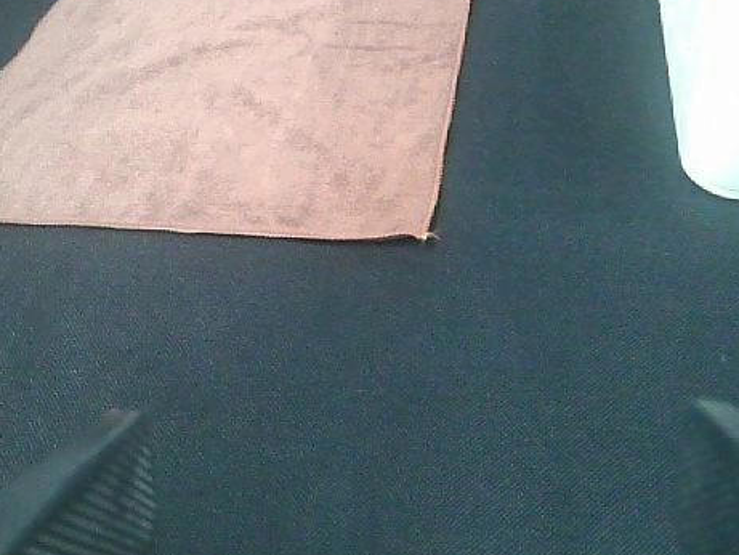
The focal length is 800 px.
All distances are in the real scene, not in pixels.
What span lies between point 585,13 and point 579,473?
35.5cm

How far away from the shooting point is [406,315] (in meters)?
0.431

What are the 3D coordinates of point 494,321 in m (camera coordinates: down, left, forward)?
(0.023, -0.066, 0.423)

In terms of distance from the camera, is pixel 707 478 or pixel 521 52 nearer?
pixel 707 478

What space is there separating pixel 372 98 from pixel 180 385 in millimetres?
235

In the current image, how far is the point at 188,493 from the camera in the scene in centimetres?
38.3

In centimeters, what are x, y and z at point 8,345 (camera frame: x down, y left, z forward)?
(3.6, 19.2, 44.4)

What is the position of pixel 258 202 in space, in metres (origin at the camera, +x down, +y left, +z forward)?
(-0.045, 0.067, 0.490)

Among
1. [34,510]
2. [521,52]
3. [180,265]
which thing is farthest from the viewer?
[521,52]

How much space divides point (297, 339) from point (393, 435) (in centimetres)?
7.7

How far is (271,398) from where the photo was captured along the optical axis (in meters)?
0.409

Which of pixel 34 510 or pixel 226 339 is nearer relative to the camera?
pixel 34 510

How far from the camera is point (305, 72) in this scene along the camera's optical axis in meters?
0.561

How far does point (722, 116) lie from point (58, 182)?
0.396 meters

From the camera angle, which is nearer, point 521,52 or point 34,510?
point 34,510

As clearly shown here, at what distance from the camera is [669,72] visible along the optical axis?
1.731ft

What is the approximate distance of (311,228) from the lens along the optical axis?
18.66 inches

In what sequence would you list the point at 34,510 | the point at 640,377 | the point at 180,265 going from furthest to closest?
the point at 180,265 > the point at 640,377 > the point at 34,510

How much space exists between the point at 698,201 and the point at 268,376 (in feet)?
0.870

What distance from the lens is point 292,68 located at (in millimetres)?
565

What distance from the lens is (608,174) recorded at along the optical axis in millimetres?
480

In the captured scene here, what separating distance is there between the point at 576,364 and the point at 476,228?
0.103m

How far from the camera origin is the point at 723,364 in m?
0.396
